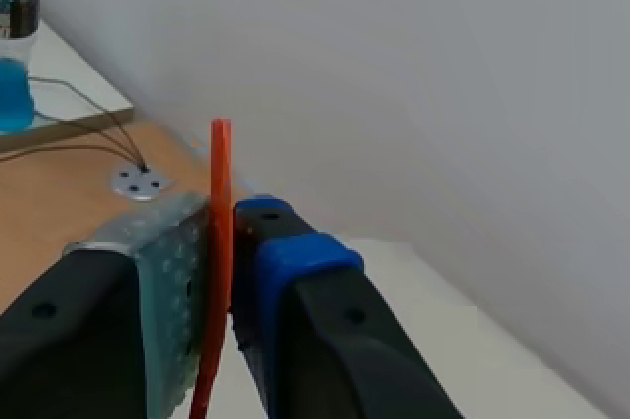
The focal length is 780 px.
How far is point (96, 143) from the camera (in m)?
1.02
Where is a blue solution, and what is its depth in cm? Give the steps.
Position in the image: (4, 106)
Edges: (5, 58), (5, 132)
Size in the image = 132 - 58 = 74 px
Actual size ~ 9.3 cm
Depth = focal length * actual size / size in the image = 780 * 9.3 / 74 = 98.0 cm
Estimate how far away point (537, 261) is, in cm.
70.5
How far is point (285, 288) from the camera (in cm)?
10.0
